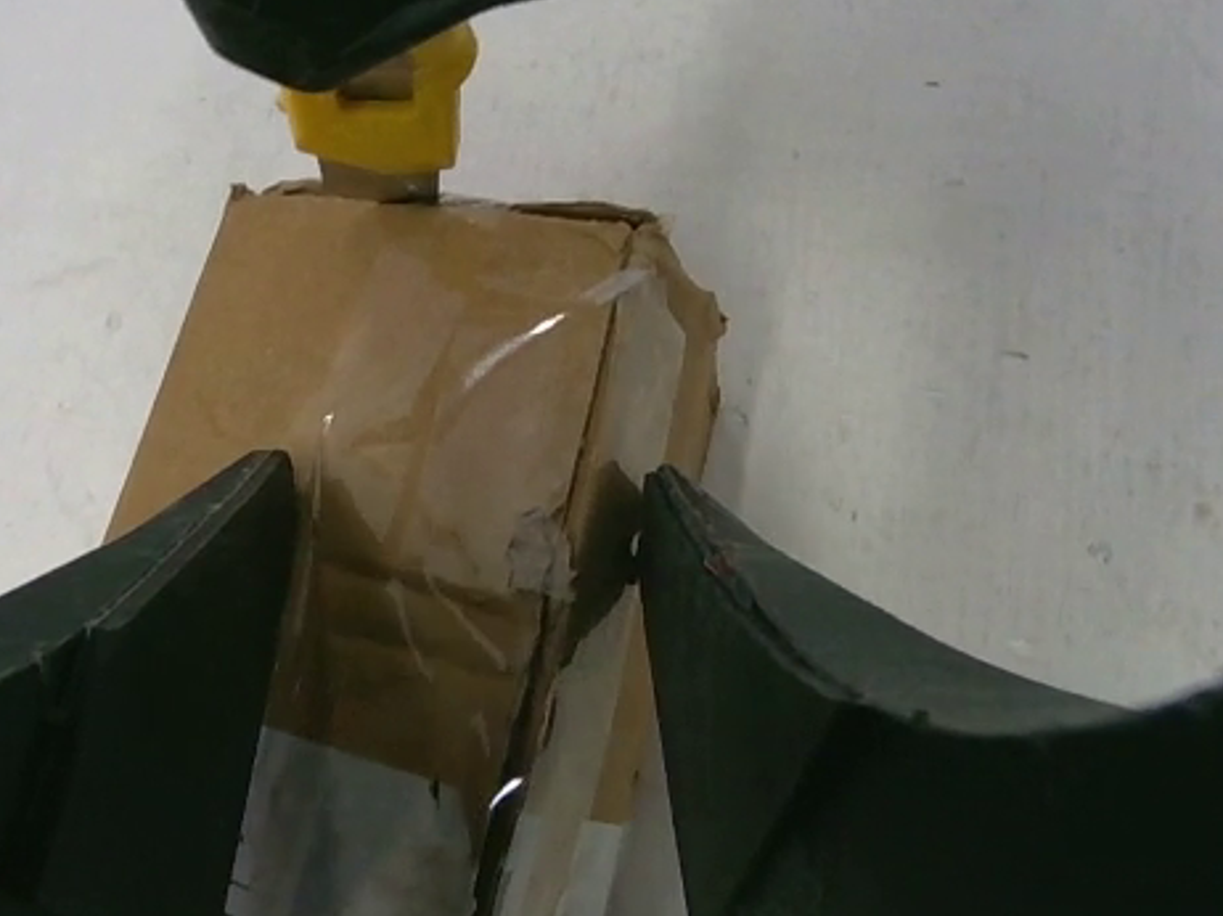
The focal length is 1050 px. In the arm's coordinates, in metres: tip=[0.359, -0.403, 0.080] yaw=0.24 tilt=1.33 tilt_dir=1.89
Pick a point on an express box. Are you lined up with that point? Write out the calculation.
Express box: pixel (422, 409)
Spot straight below the gripper: (462, 486)
Error right in the image ≈ 0.001 m
Error up in the image ≈ 0.005 m
Image right, in the arm's axes = (cos(yaw), sin(yaw)) = (cos(0.24), sin(0.24)) = (0.971, 0.238)
Image up, in the arm's axes = (-sin(yaw), cos(yaw)) = (-0.238, 0.971)
Move = error right × image right + error up × image up = 0.001 × (0.971, 0.238) + 0.005 × (-0.238, 0.971) = (0.000, 0.005) m
Target = tip + move = (0.359, -0.403) + (0.000, 0.005) = (0.359, -0.398) m
Distance to move = √(0.000² + 0.005²) = 0.005 m
Lined up (within 0.02 m)? 0.005 < 0.02, so yes
